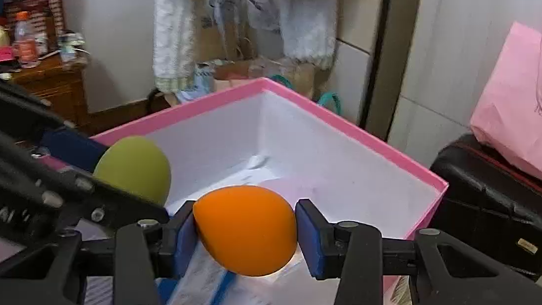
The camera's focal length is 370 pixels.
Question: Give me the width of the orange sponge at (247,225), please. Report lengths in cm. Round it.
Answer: 4 centimetres

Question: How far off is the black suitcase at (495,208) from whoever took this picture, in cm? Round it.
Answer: 58 centimetres

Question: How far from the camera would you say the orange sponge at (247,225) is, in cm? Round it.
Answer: 13 centimetres

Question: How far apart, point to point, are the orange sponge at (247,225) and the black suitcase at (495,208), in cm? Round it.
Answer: 67 centimetres

